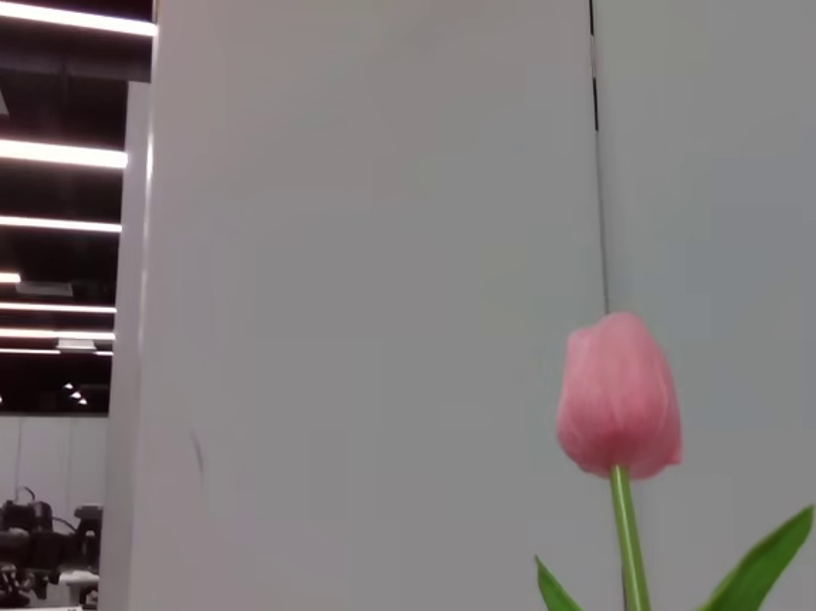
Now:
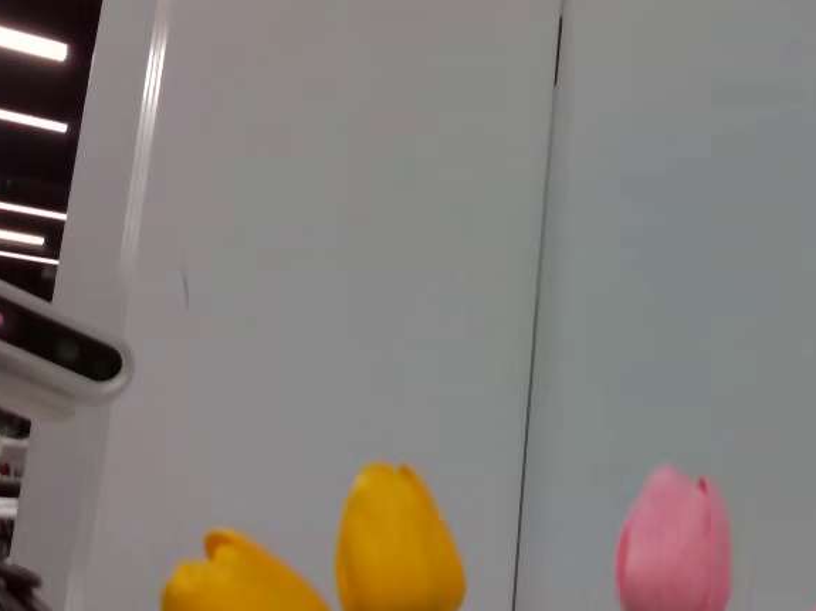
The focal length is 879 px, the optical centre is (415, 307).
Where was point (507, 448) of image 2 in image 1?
[604, 589]
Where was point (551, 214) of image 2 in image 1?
[616, 303]
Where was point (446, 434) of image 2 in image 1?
[528, 584]
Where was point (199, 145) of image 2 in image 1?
[200, 296]
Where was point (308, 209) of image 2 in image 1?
[332, 346]
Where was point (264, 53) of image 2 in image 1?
[262, 181]
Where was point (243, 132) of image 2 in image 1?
[248, 273]
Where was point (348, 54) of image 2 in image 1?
[357, 165]
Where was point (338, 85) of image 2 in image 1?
[350, 201]
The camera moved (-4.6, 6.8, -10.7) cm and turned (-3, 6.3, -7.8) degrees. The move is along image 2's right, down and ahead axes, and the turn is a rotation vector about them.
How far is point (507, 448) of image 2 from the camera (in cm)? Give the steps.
In image 1: (604, 589)
Lens distortion: small
Without the rotation = (604, 589) rotated by (3, -6.3, 7.8) degrees = (467, 551)
Shift in y = 551 - 448 = 103 px
Pixels from centre = 551 - 307 = 244 px
Depth = (focal length * move down - pixels from centre * move ahead) / shift = (879 * 6.8 - 244 * (-10.7)) / 103 = (5977.2 - (-2610.8)) / 103 = 8588 / 103 = 83.4 cm
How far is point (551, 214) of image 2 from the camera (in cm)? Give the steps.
In image 1: (616, 303)
Lens distortion: small
Without the rotation = (616, 303) rotated by (3, -6.3, 7.8) degrees = (519, 278)
Shift in y = 278 - 214 = 64 px
Pixels from centre = 278 - 307 = -29 px
Depth = (focal length * move down - pixels from centre * move ahead) / shift = (879 * 6.8 - (-29) * (-10.7)) / 64 = (5977.2 - 310.3) / 64 = 5666.9 / 64 = 88.5 cm
